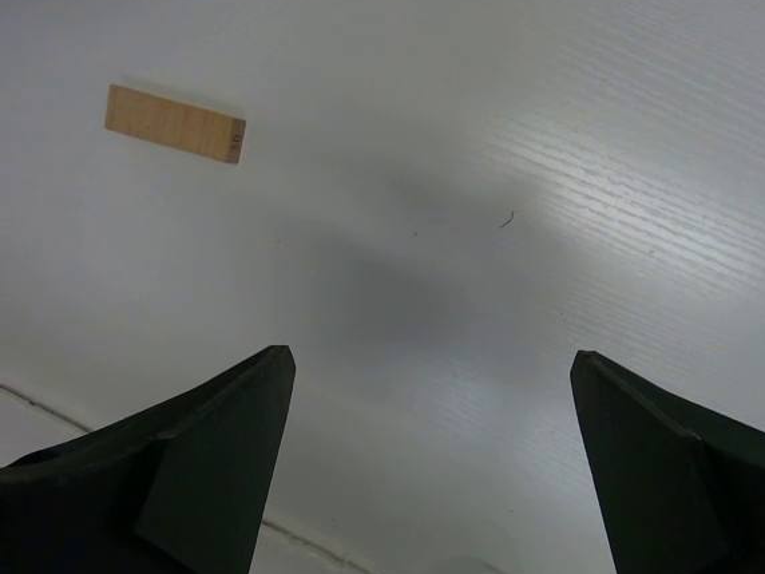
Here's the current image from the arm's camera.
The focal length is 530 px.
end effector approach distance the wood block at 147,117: 18 cm.
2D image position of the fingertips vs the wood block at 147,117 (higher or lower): Lower.
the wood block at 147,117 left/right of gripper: Left.
